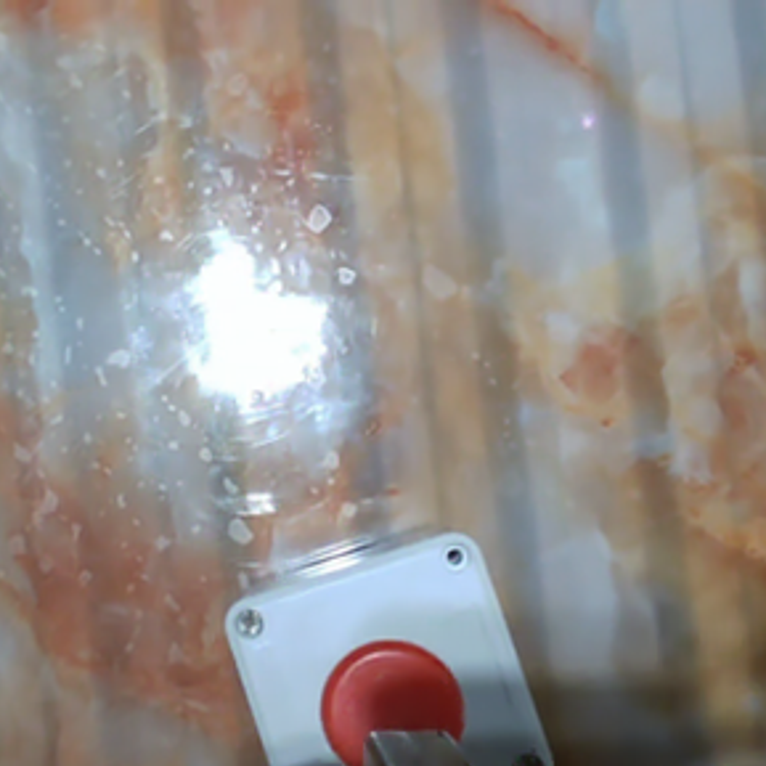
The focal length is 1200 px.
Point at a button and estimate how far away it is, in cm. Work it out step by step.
Location: (390, 690)
Edges: (324, 722), (454, 676)
Span in pixels = sqrt((454 - 324)^2 + (722 - 676)^2) = 138 px
Physical span ≈ 3.4 cm
Depth = focal length * physical span / span in pixels = 1200 * 3.4 / 138 = 29.6 cm
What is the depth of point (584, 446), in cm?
38.4
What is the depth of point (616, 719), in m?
0.384
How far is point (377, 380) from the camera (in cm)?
38.9
